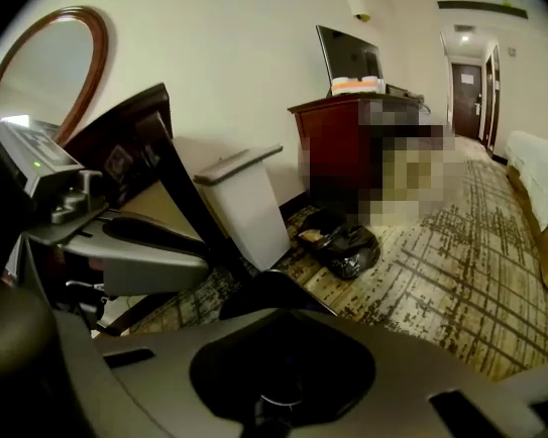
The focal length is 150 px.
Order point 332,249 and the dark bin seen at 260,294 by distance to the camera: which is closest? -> The dark bin seen at 260,294
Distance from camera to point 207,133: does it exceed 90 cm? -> No
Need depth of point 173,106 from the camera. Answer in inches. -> 21.1 in
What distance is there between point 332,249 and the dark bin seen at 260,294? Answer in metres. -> 0.335 m
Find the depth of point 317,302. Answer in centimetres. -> 27.9 cm
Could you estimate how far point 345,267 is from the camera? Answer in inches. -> 23.3 in
